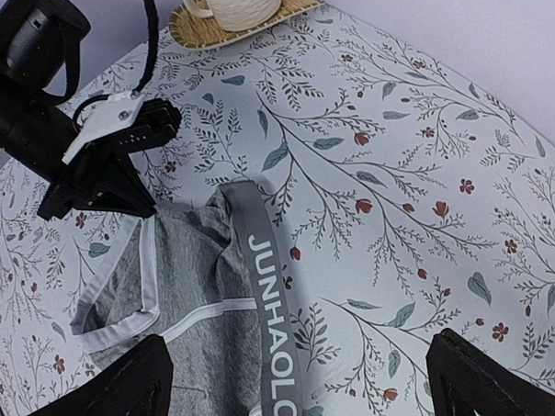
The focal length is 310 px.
<question>On a round trip from its current spot to the cup and back, does the gripper's return leg head left in the camera view?
A: no
B: yes</question>
<answer>A: no</answer>
<question>Scanning the camera image from right to left, does the cup show up later than the gripper?
A: yes
B: no</question>
<answer>A: yes</answer>
